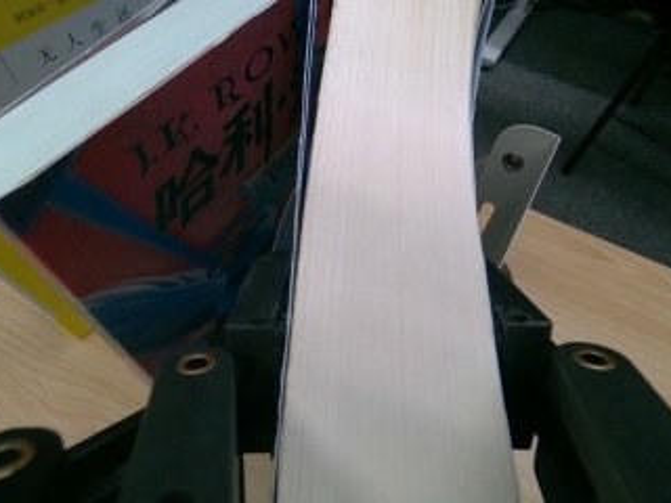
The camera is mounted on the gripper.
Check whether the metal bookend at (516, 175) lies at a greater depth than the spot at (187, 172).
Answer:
yes
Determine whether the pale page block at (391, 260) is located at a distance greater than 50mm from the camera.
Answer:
yes
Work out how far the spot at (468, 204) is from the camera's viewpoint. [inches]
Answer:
~3.4in
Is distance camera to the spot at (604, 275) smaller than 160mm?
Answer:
no
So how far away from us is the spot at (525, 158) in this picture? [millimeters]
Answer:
~207mm
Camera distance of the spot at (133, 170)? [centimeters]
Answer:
~10.5cm
